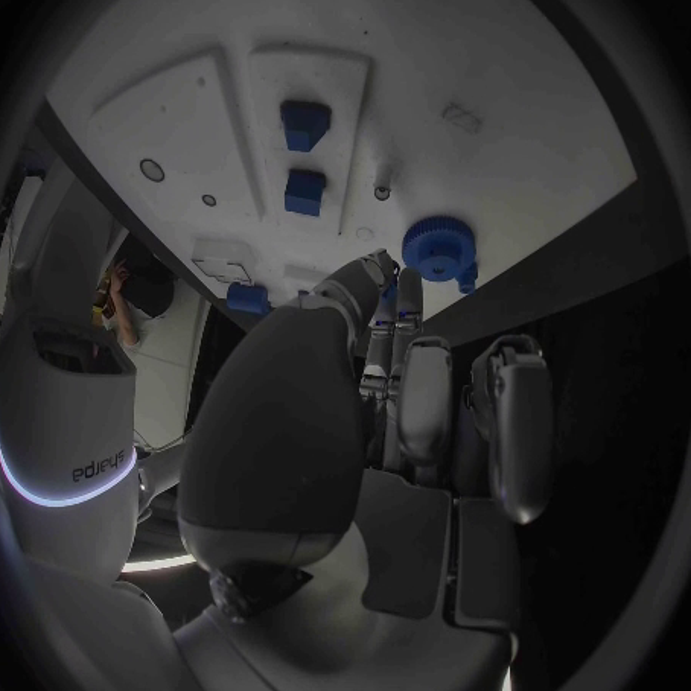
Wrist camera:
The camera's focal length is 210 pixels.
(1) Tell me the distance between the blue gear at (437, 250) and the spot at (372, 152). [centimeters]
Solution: I get 7.5 centimeters.
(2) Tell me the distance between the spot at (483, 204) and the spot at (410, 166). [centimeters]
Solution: I get 5.5 centimeters.
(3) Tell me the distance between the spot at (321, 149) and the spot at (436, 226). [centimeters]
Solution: I get 8.7 centimeters.
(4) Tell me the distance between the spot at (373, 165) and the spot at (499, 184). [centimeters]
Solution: I get 7.9 centimeters.
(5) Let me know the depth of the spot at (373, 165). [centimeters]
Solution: Around 10.7 centimeters.
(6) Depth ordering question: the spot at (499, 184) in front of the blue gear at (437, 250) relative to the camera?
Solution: yes
